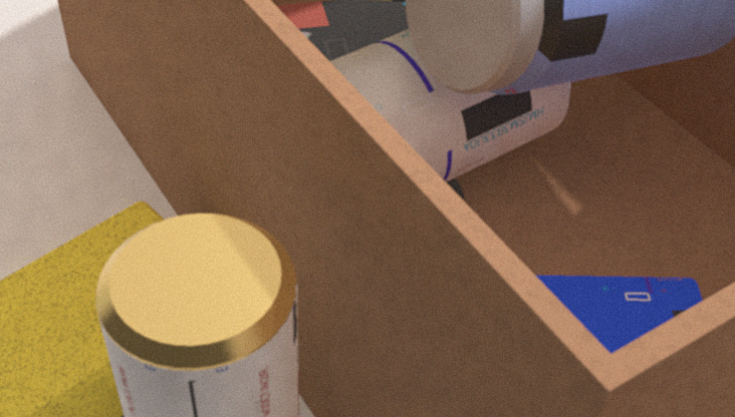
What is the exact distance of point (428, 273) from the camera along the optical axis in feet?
0.794

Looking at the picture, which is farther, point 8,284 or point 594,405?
point 8,284

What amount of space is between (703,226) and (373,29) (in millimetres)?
194

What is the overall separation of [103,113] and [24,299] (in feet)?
0.523

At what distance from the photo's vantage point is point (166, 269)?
0.835ft

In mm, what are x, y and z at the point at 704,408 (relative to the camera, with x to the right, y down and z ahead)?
(85, 50, 242)

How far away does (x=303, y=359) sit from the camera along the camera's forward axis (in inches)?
14.30

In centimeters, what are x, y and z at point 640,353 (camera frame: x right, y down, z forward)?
(5.6, 3.0, 19.8)

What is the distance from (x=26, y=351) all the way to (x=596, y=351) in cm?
22.7

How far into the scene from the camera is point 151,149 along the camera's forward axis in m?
0.445

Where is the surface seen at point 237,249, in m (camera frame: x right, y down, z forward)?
(-0.035, 0.011, 0.260)

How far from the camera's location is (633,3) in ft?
1.165

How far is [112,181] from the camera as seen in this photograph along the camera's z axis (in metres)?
0.464

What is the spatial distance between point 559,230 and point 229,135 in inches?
7.15

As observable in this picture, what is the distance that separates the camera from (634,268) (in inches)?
17.15

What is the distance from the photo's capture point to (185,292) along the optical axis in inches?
9.83

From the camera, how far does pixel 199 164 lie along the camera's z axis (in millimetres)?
385

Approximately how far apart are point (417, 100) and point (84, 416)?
17.9 centimetres

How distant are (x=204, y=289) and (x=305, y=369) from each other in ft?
0.405
